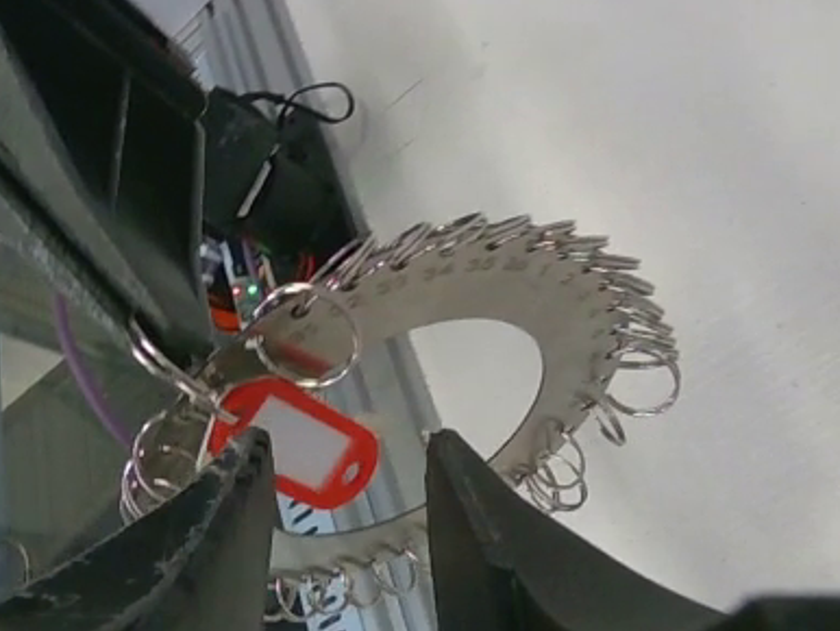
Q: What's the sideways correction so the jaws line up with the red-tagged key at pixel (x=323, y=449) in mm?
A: Left by 6 millimetres
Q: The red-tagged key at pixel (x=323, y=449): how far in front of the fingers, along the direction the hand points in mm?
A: Roughly 14 millimetres
